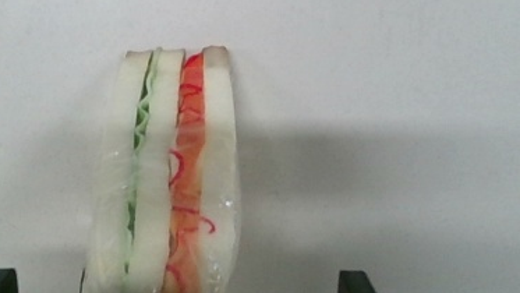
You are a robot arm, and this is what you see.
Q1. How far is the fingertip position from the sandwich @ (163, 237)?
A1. 0.5 inches

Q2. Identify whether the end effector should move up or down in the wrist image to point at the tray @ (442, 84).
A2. Up

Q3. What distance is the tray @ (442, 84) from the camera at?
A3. 10.0 inches

